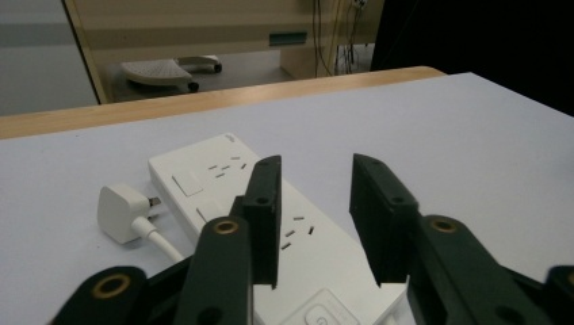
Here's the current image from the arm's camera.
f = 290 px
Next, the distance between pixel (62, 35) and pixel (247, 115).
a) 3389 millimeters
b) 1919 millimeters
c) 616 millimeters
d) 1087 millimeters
d
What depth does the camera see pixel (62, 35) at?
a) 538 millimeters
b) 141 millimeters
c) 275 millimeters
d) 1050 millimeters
d
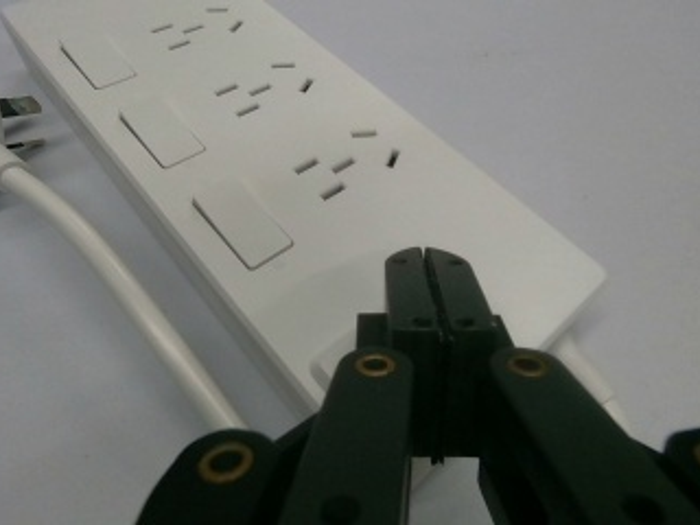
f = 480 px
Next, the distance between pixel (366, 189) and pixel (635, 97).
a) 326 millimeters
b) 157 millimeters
b
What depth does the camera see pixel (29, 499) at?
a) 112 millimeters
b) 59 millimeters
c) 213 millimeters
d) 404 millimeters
a
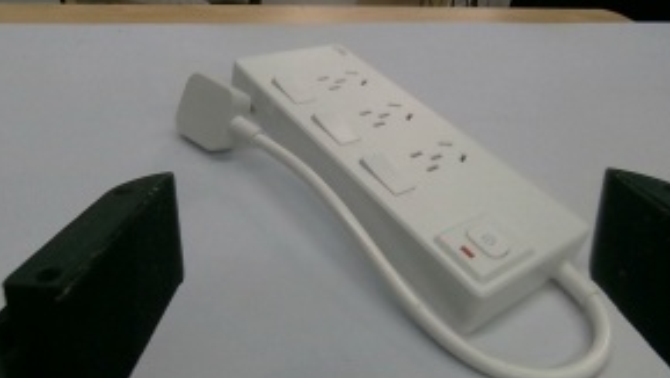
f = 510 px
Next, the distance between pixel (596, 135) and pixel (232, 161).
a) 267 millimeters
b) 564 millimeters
a
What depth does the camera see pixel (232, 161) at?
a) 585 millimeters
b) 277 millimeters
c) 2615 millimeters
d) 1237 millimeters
b
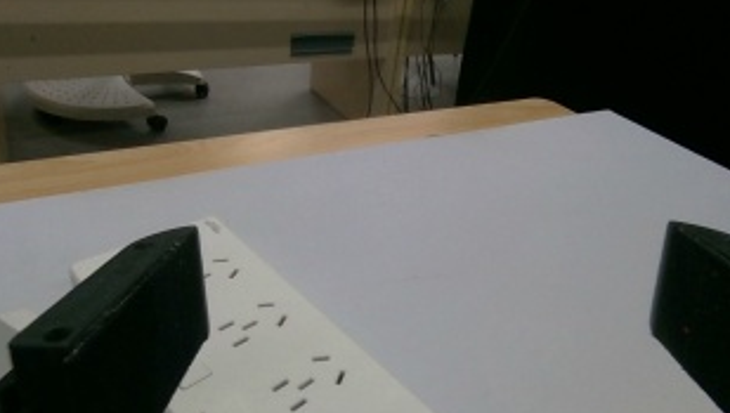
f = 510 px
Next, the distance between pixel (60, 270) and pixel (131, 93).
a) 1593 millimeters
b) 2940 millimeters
a
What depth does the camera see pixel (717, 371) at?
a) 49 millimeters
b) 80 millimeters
b
